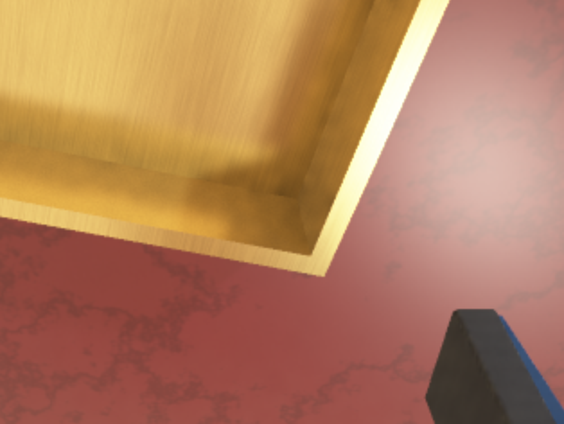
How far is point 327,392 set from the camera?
0.322 m

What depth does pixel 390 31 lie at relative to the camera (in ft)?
0.683

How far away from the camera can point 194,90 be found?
0.766ft

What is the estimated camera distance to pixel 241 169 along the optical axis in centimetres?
25.2

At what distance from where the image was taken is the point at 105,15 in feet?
0.710

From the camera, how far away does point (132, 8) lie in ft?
0.710

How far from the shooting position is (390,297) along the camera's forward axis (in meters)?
0.295
